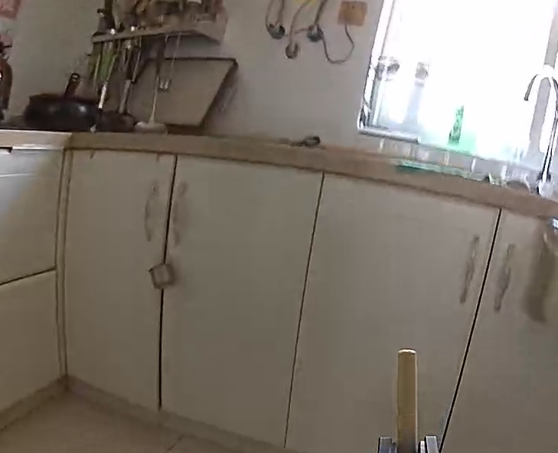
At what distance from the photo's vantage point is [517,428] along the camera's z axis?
0.875m

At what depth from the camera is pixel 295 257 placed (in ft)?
3.399

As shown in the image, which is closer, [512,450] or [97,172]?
[512,450]

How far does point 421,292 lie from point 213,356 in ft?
1.747

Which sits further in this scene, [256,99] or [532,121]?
[256,99]

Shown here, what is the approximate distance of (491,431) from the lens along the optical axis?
2.943ft

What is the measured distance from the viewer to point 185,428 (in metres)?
1.191

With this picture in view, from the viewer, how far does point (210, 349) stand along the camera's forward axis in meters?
1.132

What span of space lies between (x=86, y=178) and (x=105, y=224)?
5.72 inches

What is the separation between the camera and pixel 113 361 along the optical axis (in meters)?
1.254

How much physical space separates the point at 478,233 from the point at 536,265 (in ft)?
0.444

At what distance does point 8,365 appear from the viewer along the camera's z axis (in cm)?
111.8

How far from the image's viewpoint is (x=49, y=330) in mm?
1269

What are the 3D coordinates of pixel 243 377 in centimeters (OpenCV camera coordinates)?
(-9.6, 36.0, 110.8)

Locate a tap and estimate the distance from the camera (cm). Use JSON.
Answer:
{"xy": [553, 130], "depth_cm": 126.6}

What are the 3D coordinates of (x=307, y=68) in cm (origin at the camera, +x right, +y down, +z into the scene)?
(7.2, -54.6, 156.8)

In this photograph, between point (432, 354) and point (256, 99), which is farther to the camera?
point (256, 99)

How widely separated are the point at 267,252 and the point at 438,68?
90.4 cm
